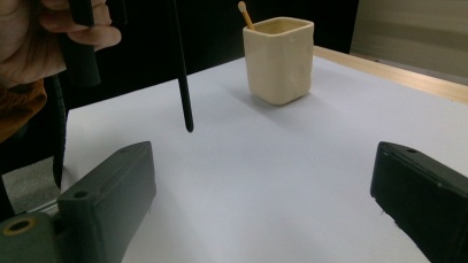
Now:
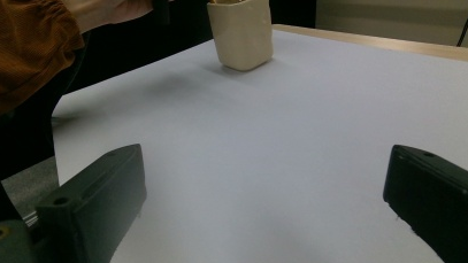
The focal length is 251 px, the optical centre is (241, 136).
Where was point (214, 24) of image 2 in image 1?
[249, 51]
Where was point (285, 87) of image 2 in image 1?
[323, 135]
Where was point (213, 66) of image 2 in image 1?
[241, 92]
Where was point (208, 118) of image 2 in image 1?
[232, 165]
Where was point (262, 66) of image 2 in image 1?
[296, 100]
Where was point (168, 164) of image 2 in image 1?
[181, 223]
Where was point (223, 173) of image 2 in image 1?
[244, 252]
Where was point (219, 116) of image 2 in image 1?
[244, 163]
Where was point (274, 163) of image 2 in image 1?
[307, 248]
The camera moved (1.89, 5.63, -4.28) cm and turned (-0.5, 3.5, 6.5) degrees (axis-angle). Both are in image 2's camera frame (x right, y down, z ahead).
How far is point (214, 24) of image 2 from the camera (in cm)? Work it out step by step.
Same point in image 1: (249, 51)
Lens distortion: small
Corrected for the turn = (249, 51) rotated by (0.5, -3.5, -6.5) degrees = (224, 49)
Shift in y = 49 - 24 = 25 px
Pixels from centre = 49 - 136 = -87 px
Depth = (focal length * move down - pixels from centre * move ahead) / shift = (251 * 5.63 - (-87) * (-4.28)) / 25 = (1413.13 - 372.36) / 25 = 1040.77 / 25 = 41.6 cm
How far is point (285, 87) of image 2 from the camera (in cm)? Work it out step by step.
Same point in image 1: (323, 135)
Lens distortion: small
Corrected for the turn = (323, 135) rotated by (0.5, -3.5, -6.5) degrees = (306, 125)
Shift in y = 125 - 87 = 38 px
Pixels from centre = 125 - 136 = -11 px
Depth = (focal length * move down - pixels from centre * move ahead) / shift = (251 * 5.63 - (-11) * (-4.28)) / 38 = (1413.13 - 47.08) / 38 = 1366.05 / 38 = 35.9 cm
